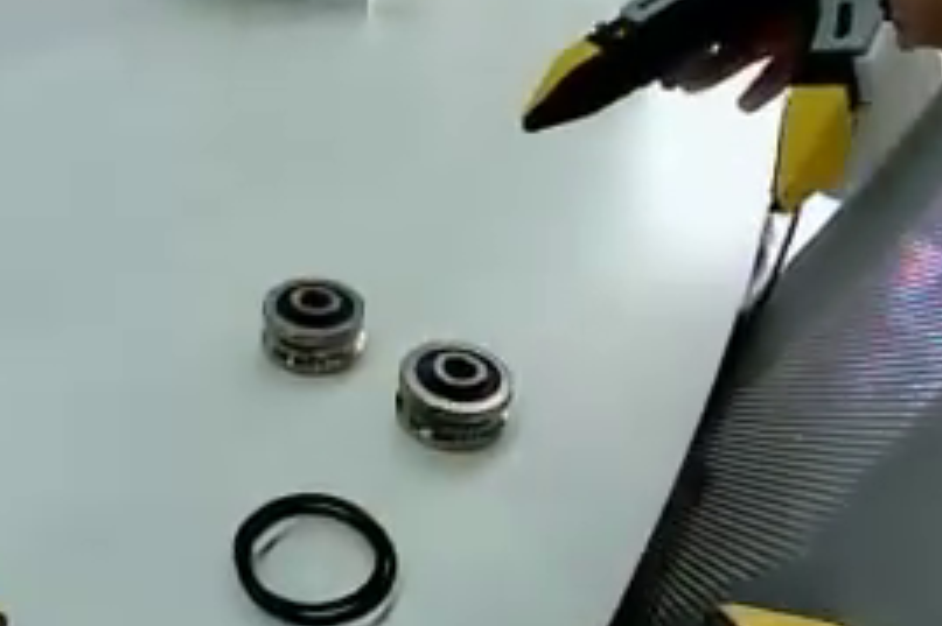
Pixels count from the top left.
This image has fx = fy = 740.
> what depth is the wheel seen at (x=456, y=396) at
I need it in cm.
Estimated at 25.4 cm.
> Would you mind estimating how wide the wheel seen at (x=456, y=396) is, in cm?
Close to 4.1 cm.
